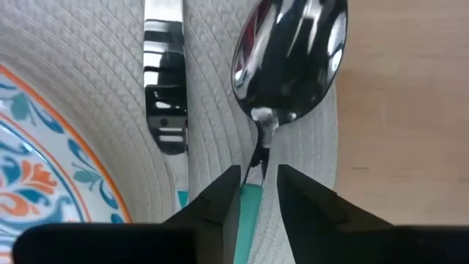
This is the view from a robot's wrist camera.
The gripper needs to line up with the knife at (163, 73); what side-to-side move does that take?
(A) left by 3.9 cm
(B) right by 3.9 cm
(A) left by 3.9 cm

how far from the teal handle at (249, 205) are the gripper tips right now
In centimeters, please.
1.7 cm.

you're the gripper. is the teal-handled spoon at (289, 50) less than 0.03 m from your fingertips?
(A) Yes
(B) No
(B) No

